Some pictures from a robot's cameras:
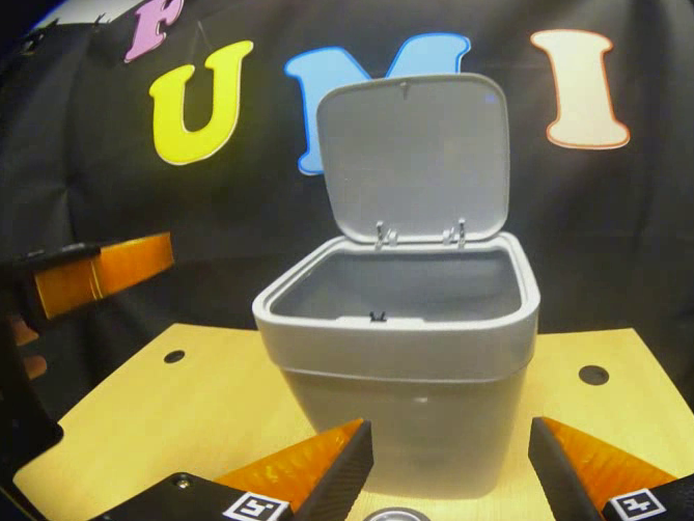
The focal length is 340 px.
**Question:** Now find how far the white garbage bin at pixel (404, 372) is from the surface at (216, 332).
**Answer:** 24.4 inches

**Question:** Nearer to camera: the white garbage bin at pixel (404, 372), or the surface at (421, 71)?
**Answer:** The white garbage bin at pixel (404, 372)

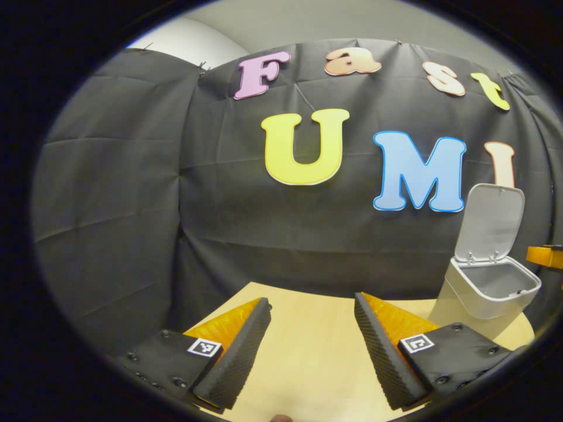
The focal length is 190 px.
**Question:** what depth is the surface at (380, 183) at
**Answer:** 25.2 inches

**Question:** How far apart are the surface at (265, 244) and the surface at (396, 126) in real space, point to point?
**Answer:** 31.8 inches

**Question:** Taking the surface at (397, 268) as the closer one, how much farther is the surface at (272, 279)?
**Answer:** 8.4 inches

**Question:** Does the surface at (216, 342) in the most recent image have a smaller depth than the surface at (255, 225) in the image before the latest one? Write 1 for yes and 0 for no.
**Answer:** 1

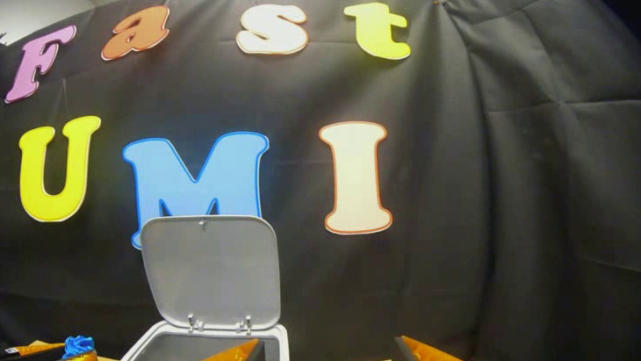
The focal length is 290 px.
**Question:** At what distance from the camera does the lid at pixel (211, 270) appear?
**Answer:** 13.6 inches

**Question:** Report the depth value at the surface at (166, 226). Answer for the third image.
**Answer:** 12.9 inches

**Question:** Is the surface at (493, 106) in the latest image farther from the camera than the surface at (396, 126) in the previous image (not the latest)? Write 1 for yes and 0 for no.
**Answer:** 1

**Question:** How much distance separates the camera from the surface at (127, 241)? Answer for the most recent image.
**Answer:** 21.1 inches

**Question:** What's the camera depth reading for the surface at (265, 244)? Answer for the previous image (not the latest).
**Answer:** 32.9 inches

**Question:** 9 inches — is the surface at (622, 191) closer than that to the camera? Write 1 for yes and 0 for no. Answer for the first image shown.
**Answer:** 0

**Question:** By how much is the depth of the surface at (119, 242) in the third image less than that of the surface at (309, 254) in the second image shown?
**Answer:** 9.3 inches

